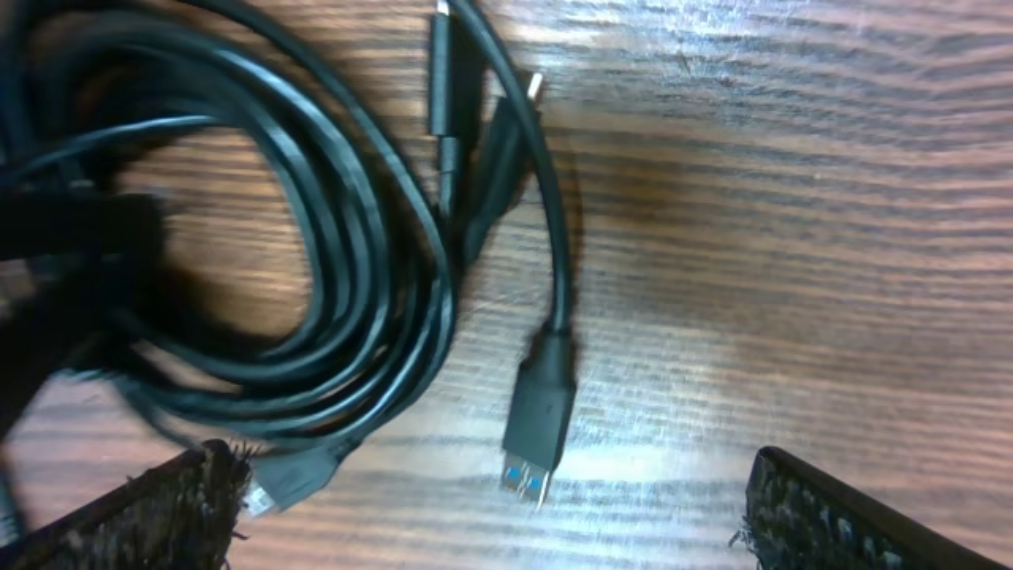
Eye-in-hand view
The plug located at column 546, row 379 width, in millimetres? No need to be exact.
14 mm
